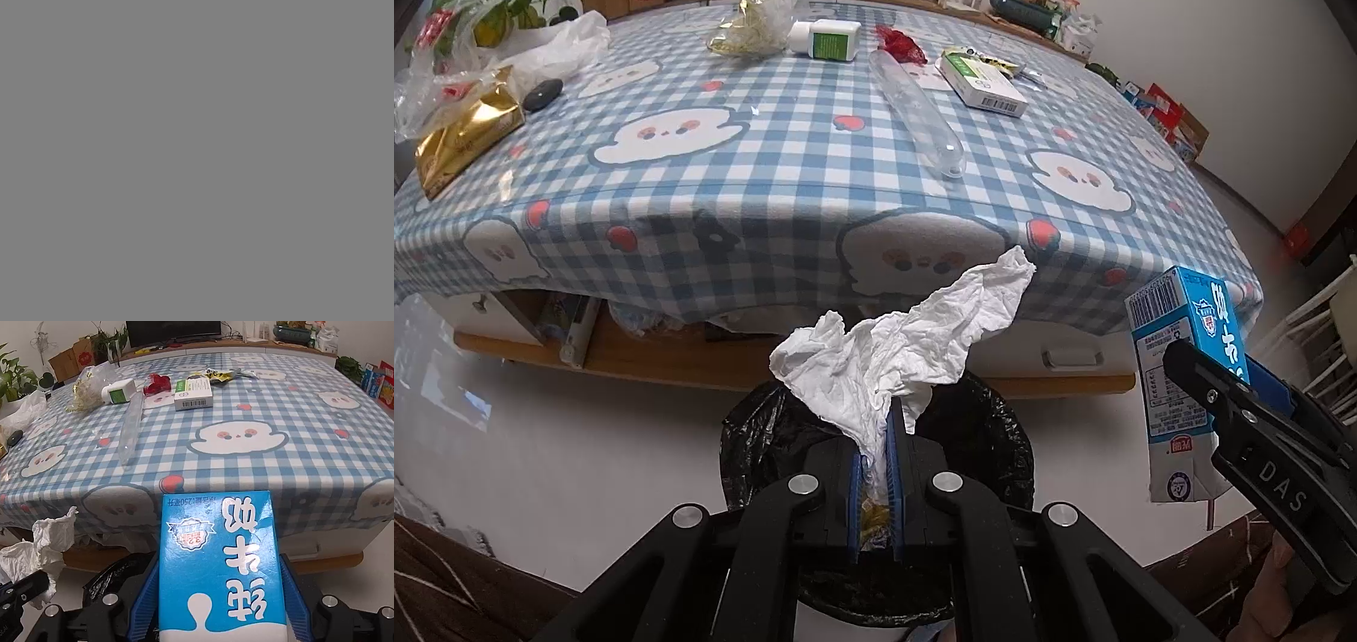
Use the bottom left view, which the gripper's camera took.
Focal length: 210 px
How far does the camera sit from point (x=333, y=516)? 229 mm
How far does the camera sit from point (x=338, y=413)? 300 mm
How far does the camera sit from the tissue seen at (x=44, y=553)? 134 mm
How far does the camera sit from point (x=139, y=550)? 419 mm
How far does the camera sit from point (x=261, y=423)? 286 mm
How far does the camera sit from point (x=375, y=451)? 227 mm
